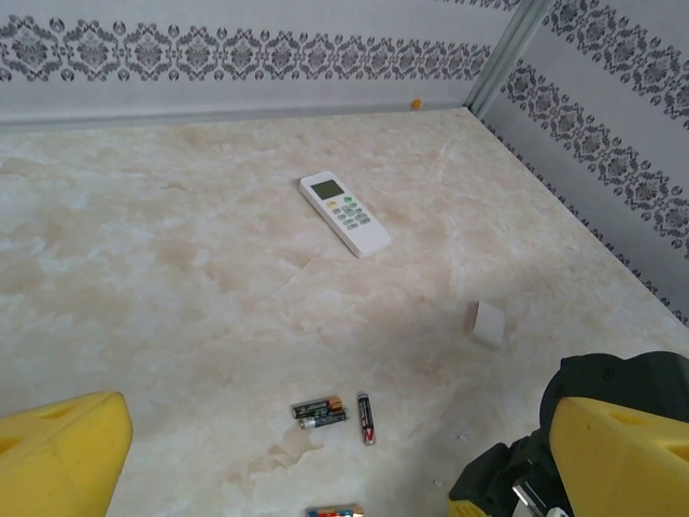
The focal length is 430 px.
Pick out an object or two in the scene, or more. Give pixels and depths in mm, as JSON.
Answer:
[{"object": "batteries", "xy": [319, 410], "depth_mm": 360}, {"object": "remote", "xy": [345, 213], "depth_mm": 513}]

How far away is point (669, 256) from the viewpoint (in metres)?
0.660

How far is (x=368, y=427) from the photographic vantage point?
365 mm

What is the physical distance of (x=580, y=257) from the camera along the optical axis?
0.628 metres

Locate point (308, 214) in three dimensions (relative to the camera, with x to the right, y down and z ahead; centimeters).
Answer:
(-3.5, -5.7, 51.7)

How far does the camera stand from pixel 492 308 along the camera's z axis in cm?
50.0

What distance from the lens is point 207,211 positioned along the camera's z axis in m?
0.473

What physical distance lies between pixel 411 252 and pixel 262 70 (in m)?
0.337

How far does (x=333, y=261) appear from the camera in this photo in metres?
0.481

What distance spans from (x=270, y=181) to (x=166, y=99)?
187 mm

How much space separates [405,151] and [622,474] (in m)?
0.636

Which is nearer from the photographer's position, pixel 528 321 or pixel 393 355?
pixel 393 355

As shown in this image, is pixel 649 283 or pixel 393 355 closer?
pixel 393 355

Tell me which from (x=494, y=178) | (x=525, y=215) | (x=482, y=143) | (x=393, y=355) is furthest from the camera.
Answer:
(x=482, y=143)

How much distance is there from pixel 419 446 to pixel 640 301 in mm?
442

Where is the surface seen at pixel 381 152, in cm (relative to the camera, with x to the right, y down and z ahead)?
(6.8, -16.7, 64.8)

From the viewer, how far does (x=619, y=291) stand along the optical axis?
60.3 centimetres

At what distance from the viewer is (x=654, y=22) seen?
2.023ft
